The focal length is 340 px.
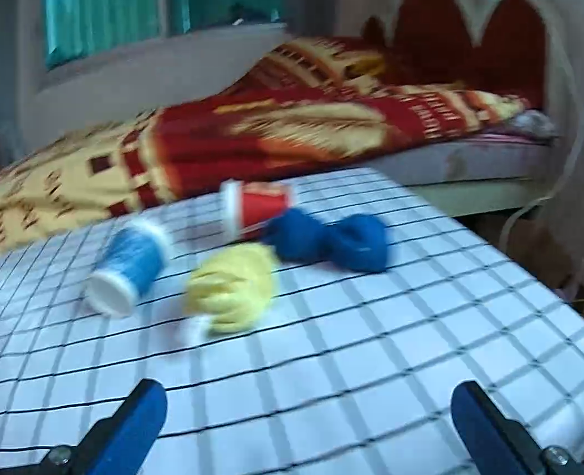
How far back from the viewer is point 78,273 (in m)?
0.372

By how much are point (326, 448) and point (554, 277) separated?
912 millimetres

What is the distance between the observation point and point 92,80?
159.2cm

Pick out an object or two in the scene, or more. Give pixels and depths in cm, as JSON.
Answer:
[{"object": "tipped red paper cup", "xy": [257, 207], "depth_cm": 36.3}, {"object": "blue paper cup", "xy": [127, 268], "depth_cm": 27.6}]

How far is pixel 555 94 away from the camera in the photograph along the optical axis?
2.365 ft

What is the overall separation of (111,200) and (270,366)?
1.521ft

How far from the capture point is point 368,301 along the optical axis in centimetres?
27.4

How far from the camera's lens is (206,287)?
0.771 ft

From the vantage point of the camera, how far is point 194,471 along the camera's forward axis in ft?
0.502

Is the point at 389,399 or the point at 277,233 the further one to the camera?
the point at 277,233

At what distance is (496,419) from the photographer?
0.235ft

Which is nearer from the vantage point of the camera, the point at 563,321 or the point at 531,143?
the point at 563,321

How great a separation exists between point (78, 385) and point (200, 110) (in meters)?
0.875

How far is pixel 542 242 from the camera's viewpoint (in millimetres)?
850

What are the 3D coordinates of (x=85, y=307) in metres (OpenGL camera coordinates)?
(-0.220, -0.066, -0.308)

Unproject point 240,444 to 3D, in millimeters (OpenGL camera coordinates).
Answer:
(-31, -118, -169)

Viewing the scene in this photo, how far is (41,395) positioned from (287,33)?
213.6 centimetres

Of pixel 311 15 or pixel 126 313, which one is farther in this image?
pixel 311 15
